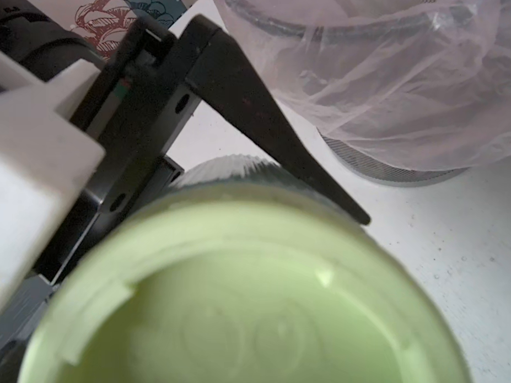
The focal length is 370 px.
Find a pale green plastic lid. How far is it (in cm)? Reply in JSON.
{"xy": [242, 348], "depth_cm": 7.0}
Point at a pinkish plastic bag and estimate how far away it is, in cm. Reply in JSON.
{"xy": [477, 15], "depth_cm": 15.9}
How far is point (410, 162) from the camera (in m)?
0.260
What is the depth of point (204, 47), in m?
0.119
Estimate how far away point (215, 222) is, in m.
0.060
